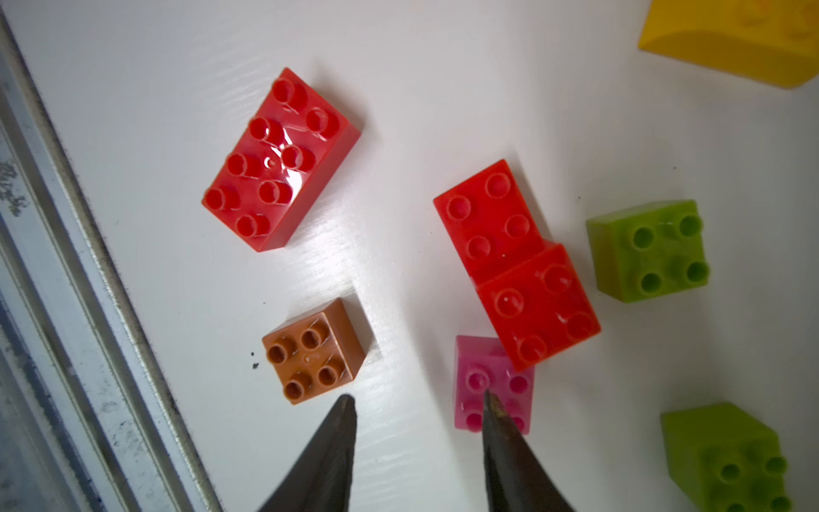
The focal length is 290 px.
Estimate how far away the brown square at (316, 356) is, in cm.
11.5
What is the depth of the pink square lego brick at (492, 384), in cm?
11.4
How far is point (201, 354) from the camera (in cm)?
14.5
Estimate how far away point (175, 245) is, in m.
0.139
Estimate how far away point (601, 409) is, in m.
0.138
